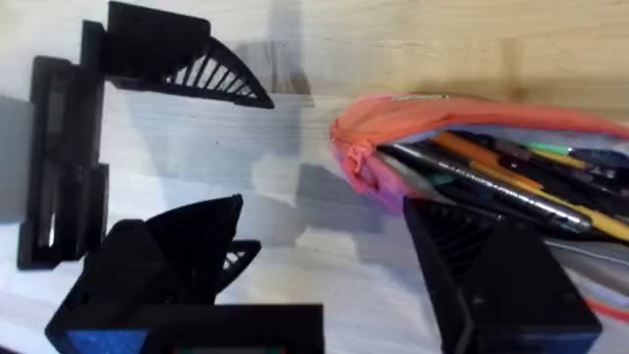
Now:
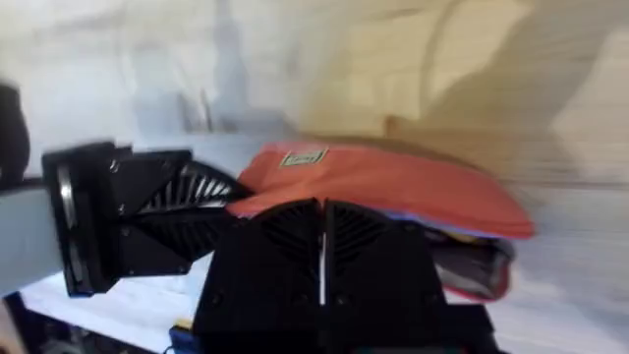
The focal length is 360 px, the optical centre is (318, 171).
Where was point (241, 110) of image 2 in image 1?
[321, 68]
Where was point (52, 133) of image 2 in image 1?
hidden
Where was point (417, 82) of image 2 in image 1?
[563, 46]
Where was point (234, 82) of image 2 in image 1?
[320, 33]
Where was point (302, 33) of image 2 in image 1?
out of view
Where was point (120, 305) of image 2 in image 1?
hidden
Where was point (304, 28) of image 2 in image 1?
out of view
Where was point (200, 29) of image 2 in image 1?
out of view
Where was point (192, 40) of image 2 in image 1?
out of view
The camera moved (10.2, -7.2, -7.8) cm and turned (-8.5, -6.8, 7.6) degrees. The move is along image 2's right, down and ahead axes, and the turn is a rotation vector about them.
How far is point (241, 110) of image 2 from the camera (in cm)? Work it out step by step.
Match in image 1: (321, 68)
Lens distortion: small
Without the rotation = (321, 68) rotated by (8.5, 6.8, -7.6) degrees = (347, 4)
Shift in x = 347 − 241 = 106 px
Pixels from centre = 347 − 318 = 29 px
Depth = (focal length × move right − pixels from centre × move ahead) / shift = (360 × 10.2 − 29 × (-7.8)) / 106 = (3672 − (-226.2)) / 106 = 3898.2 / 106 = 36.8 cm
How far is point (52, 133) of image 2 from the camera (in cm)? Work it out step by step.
Match in image 1: hidden, so can't triangulate
Depth ≈ 51.4 cm
